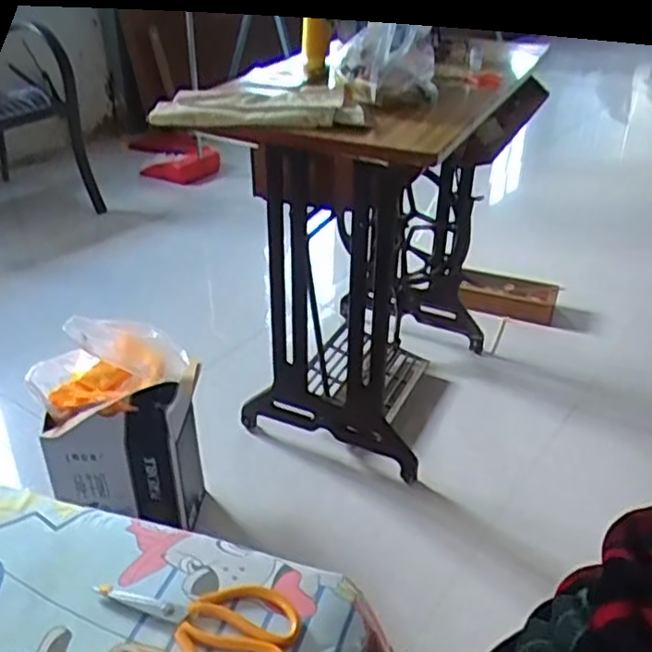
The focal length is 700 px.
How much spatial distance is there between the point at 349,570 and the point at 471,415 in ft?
1.598

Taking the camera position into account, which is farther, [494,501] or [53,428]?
[494,501]

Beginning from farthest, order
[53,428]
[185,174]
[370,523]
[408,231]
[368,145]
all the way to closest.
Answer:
[185,174] > [408,231] > [370,523] > [53,428] > [368,145]

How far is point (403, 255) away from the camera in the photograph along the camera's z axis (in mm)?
1672

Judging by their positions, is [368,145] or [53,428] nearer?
[368,145]

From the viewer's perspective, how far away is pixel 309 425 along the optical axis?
56.40 inches

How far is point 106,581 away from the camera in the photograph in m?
0.685

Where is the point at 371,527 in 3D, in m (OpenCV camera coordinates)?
(0.085, 0.375, 1.294)

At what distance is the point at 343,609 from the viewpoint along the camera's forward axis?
26.65 inches

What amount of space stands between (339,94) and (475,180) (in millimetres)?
558

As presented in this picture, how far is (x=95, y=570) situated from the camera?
2.268ft

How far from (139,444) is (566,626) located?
94.4cm

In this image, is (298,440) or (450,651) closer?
(450,651)

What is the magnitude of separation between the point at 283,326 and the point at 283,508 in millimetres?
356

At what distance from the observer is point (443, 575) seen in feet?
4.011

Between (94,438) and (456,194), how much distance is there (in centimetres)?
93.3

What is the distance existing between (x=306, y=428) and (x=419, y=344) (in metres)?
0.480

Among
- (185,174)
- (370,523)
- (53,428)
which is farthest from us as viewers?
(185,174)

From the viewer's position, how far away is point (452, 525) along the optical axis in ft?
4.213

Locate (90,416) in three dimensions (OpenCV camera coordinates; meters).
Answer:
(-0.389, 0.150, 1.149)

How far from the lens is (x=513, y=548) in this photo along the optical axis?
1.248 metres

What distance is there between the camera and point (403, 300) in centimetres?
175.8

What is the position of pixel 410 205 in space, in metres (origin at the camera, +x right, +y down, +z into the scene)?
(0.200, -0.286, 1.653)
